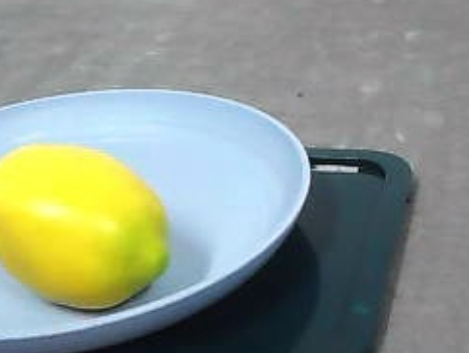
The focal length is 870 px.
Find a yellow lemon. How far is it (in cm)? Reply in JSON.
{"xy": [72, 224], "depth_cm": 30.6}
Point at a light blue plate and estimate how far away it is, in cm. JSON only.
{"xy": [231, 175], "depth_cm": 39.7}
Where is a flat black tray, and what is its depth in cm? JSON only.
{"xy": [332, 301], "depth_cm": 33.3}
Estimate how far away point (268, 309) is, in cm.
33.2
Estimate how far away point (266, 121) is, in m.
0.399
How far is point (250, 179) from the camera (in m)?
0.389
